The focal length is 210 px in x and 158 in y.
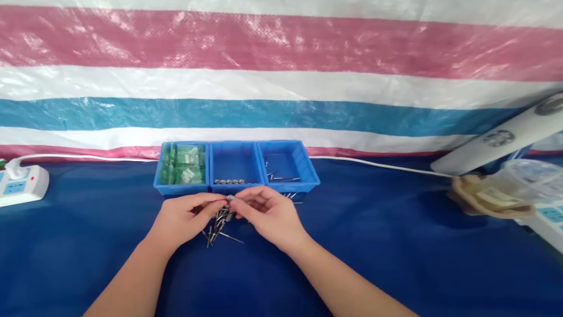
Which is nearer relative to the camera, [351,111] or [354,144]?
[351,111]

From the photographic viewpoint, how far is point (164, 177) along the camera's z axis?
346 mm

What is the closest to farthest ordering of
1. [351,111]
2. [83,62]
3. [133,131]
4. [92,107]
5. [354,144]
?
[83,62]
[92,107]
[133,131]
[351,111]
[354,144]

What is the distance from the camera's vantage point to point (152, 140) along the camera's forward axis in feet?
1.28

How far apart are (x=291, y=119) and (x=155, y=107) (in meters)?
0.25

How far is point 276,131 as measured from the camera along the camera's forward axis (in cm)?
46.1

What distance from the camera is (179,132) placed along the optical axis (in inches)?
15.55

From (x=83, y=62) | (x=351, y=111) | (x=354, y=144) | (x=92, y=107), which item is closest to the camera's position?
(x=83, y=62)

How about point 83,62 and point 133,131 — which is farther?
point 133,131

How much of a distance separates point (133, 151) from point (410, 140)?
0.57 metres

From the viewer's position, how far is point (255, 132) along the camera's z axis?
17.67 inches

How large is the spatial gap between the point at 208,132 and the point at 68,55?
0.796ft

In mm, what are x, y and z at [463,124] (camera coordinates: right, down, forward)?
(321, -74, 523)

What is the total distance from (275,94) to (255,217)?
267mm

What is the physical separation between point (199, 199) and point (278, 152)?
26.5cm

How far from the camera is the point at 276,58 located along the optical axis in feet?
1.11

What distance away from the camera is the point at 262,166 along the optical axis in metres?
0.40

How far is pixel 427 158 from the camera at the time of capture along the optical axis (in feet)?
2.01

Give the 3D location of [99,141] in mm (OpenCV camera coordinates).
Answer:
(-349, -52, 346)

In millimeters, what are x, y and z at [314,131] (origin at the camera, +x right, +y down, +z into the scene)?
(61, -70, 487)

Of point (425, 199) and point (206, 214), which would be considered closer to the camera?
point (206, 214)

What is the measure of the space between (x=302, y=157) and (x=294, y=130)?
0.08 m

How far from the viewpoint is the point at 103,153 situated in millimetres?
371
